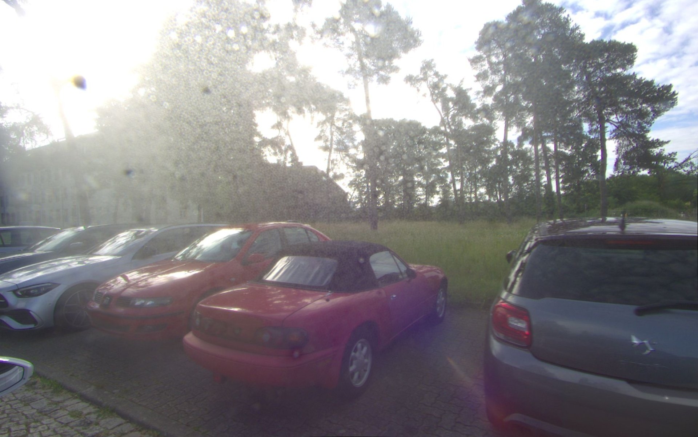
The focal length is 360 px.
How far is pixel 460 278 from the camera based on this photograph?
6.98m

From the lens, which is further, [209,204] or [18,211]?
[18,211]

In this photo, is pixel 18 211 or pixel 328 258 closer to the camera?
pixel 328 258

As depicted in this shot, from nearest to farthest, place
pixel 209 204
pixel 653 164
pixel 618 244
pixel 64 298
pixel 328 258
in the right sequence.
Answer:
pixel 618 244
pixel 328 258
pixel 64 298
pixel 209 204
pixel 653 164

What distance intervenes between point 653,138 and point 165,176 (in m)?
47.5

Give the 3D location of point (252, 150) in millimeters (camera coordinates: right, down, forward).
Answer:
(-4688, -3463, 17319)

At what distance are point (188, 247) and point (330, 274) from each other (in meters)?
2.67

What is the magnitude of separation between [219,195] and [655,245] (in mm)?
30435

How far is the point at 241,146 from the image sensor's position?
44.8 ft

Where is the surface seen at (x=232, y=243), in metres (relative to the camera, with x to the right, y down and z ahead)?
(-2.12, 0.31, 6.48)

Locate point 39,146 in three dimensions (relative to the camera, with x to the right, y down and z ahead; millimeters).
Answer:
(-21925, -5327, 25223)

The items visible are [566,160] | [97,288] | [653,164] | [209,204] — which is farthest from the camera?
[566,160]

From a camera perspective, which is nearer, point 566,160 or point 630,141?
point 630,141

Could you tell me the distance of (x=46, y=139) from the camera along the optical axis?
22890mm

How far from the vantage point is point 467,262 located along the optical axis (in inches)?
325

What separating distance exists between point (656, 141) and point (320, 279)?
44.6 m

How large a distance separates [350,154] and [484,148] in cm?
1991

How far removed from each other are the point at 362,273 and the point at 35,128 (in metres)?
29.6

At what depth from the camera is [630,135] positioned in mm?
36688

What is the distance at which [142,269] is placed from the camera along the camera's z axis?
4.87 meters

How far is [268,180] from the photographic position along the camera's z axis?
16545 mm

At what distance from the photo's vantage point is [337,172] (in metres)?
58.8

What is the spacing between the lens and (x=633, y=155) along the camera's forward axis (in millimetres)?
35872
